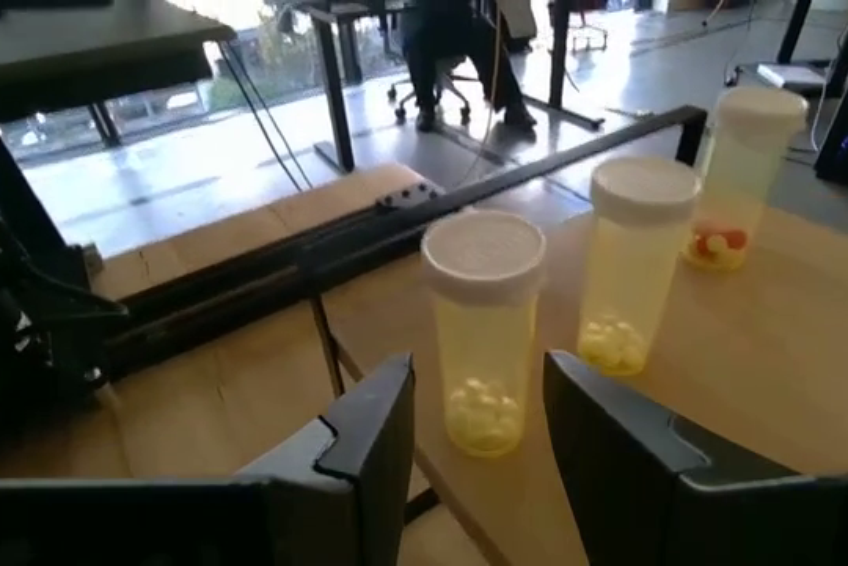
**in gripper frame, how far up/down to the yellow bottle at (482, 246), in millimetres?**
Up 24 millimetres

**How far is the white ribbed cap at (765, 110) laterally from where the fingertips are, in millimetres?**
Right 92 millimetres

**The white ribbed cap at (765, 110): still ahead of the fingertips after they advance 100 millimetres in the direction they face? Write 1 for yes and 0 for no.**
0

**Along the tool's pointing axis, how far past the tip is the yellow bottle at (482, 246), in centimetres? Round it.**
1 centimetre

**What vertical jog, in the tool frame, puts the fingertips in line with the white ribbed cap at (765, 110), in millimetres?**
Up 50 millimetres

